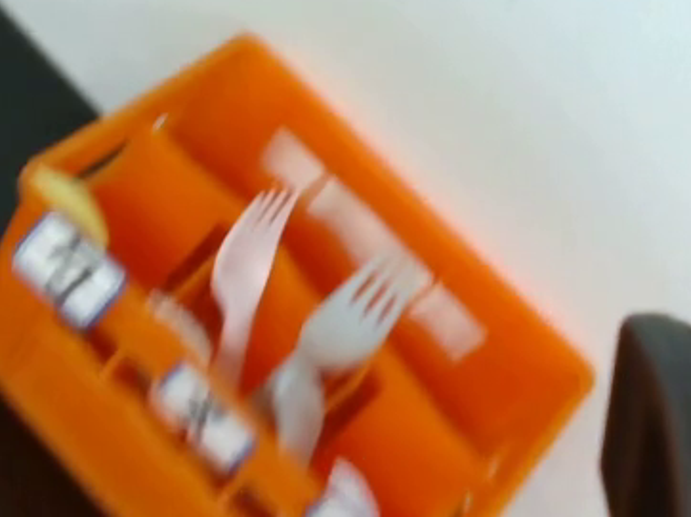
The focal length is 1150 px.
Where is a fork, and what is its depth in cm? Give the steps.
Pixel: (251, 245)
Edges: (211, 271), (264, 287)
Span in pixels = √((264 - 211)² + (287 - 271)²) = 55 px
Physical span ≈ 2.2 cm
Depth = focal length × physical span / span in pixels = 1150 × 2.2 / 55 = 46.0 cm
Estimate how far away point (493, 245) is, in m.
0.533
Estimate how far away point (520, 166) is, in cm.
50.6
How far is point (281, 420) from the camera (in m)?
0.410
